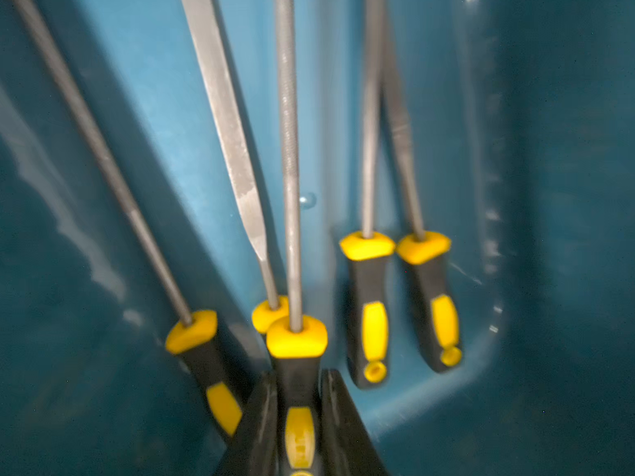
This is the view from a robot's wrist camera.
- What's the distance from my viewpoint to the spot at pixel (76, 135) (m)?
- Roughly 0.071 meters
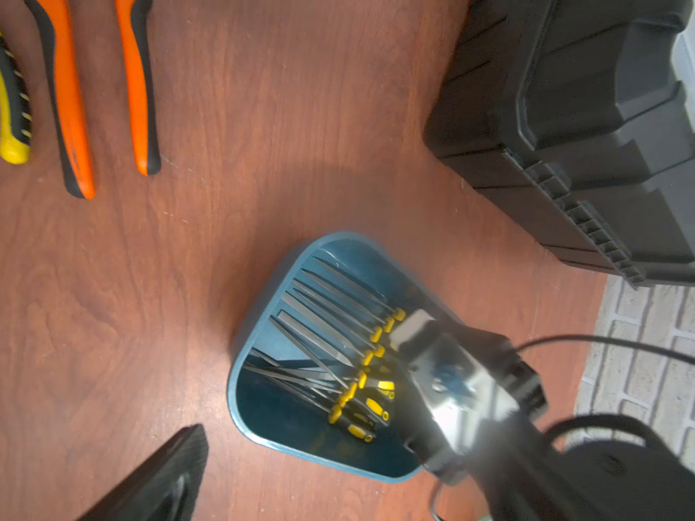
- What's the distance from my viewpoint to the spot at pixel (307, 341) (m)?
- Roughly 0.290 meters
